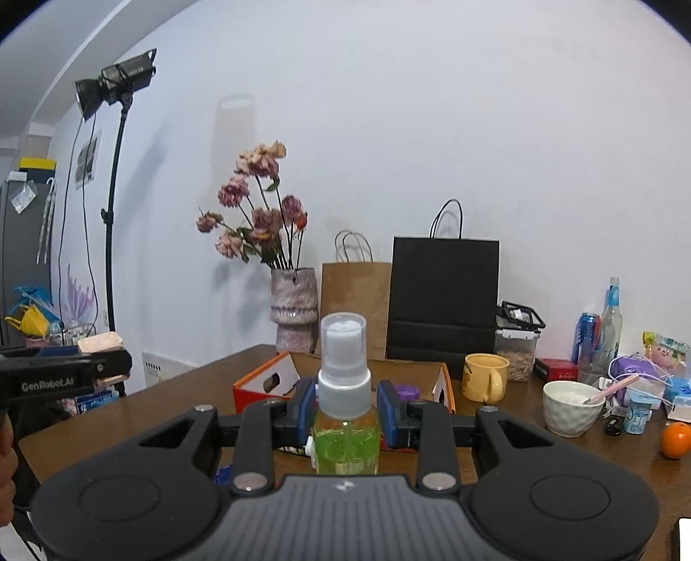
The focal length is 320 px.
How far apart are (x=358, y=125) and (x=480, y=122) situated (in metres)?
0.348

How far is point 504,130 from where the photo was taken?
683 mm

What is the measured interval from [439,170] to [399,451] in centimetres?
68.8

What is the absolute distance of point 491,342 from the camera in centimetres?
66.6

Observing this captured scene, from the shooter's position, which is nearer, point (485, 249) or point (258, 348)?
point (485, 249)

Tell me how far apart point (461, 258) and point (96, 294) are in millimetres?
1885

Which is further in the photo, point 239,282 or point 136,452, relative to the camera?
point 239,282

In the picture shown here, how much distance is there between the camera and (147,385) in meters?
1.334

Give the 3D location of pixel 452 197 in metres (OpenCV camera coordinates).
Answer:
(0.272, -0.295, 0.765)

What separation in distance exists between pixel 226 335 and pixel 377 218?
666mm

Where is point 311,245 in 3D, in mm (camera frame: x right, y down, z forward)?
(-104, -193, 925)

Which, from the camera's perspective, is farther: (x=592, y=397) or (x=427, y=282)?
(x=427, y=282)

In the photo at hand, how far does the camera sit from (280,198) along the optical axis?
0.915 m

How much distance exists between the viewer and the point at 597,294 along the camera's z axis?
653 mm

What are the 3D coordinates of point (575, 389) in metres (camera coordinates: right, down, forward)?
(0.413, 0.140, 0.462)

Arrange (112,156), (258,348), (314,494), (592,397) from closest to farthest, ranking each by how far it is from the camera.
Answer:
(314,494), (592,397), (258,348), (112,156)

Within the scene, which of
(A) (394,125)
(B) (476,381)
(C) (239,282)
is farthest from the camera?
(C) (239,282)

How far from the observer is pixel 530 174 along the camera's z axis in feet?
2.225

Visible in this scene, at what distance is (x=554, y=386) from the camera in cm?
47.6

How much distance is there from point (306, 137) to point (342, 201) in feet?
0.835

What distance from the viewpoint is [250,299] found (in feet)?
3.384

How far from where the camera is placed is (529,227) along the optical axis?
0.703 meters

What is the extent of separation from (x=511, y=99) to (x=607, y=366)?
0.731 m
